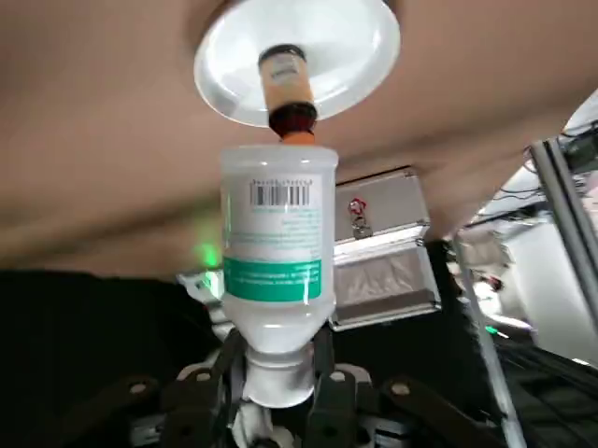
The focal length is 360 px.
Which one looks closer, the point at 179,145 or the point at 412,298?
the point at 179,145

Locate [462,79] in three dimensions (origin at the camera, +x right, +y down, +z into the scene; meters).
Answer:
(0.196, -0.181, 0.435)

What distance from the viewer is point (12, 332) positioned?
0.800 m

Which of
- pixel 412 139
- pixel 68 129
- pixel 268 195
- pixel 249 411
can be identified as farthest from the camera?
pixel 249 411

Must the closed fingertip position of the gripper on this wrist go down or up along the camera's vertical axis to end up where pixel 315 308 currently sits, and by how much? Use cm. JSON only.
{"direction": "up", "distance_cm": 2.2}

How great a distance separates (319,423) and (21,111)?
400 mm

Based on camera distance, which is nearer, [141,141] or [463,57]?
[463,57]

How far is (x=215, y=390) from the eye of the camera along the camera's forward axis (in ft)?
0.342

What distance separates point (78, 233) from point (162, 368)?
63.5 centimetres

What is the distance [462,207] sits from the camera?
3.806ft

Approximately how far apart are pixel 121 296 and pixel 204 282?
0.302m

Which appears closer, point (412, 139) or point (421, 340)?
point (412, 139)

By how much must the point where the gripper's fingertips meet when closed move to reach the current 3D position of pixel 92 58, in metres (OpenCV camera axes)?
(-0.161, -0.190, 0.137)

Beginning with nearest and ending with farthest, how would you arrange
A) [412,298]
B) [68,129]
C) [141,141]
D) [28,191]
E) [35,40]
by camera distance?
1. [35,40]
2. [68,129]
3. [141,141]
4. [28,191]
5. [412,298]

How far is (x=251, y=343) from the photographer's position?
138 mm

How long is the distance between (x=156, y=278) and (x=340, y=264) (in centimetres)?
73.7

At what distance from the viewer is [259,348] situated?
13.6 centimetres

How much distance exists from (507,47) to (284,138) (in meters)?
0.280

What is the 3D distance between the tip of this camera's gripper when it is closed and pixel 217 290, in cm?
122.6

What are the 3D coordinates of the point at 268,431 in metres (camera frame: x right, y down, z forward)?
(-0.111, 0.703, 1.249)

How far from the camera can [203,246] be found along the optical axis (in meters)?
0.982

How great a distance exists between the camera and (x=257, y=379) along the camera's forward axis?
0.139m

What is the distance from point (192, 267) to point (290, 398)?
1152mm

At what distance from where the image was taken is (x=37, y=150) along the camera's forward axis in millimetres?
401

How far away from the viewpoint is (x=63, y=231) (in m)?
0.657

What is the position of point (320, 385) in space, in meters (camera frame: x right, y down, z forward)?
(0.006, 0.046, 0.106)

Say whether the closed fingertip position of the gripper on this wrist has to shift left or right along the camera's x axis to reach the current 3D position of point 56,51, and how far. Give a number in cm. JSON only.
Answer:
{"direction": "left", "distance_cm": 18.2}
